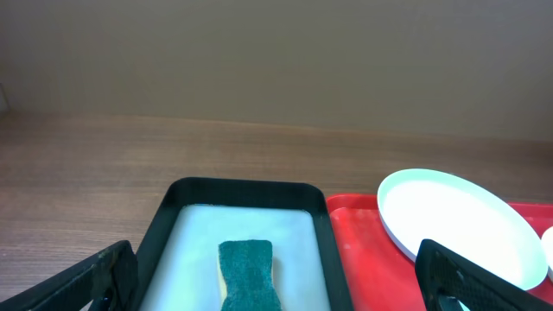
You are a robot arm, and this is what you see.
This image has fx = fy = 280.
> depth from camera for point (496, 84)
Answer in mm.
Estimated at 596 mm.
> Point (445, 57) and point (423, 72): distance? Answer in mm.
approx 48 mm
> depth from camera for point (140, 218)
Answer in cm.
I'd estimate 34 cm.
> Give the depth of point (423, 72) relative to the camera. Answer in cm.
That's 58 cm.
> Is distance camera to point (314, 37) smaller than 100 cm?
Yes
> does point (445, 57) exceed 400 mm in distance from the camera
Yes
